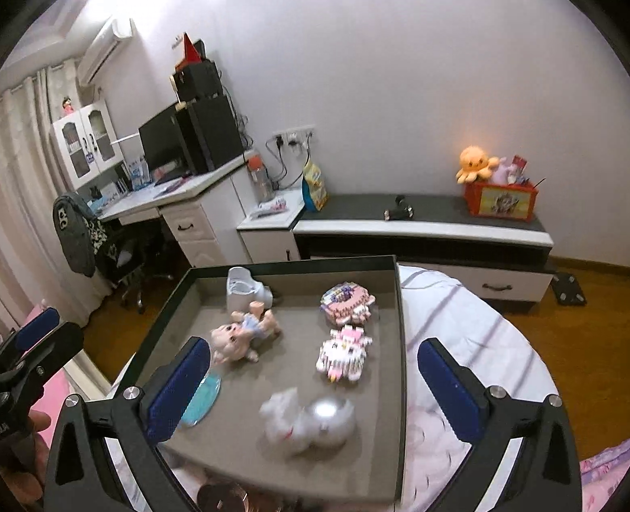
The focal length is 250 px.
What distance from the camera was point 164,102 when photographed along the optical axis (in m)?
1.244

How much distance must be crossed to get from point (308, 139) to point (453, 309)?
3.835 ft

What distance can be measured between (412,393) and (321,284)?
16.2 centimetres

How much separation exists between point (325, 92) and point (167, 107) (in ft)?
3.046

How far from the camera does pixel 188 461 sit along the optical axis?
0.154 meters

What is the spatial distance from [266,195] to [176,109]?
691 mm

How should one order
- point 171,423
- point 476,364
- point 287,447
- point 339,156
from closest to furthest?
point 171,423 → point 287,447 → point 476,364 → point 339,156

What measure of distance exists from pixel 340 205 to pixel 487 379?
1101 mm

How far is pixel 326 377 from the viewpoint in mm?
220

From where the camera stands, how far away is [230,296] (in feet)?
0.911

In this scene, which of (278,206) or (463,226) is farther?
(278,206)

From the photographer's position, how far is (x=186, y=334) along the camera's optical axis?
297mm

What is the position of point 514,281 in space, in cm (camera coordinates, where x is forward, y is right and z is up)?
(82.5, 87.4, -9.8)

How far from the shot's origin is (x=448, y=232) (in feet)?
2.848

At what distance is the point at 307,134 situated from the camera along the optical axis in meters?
1.174

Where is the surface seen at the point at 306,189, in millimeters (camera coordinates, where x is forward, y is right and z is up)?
(1162, -42, 316)

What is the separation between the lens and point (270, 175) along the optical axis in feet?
4.512

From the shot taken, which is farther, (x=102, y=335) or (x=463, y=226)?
(x=102, y=335)

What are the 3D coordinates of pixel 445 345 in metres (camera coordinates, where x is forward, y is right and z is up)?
(0.216, 0.133, -0.089)

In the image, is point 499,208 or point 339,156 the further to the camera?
point 339,156

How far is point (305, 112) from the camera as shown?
1099 millimetres

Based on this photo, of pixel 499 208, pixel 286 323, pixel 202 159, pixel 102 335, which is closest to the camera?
pixel 286 323

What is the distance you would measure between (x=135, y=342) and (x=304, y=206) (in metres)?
1.401
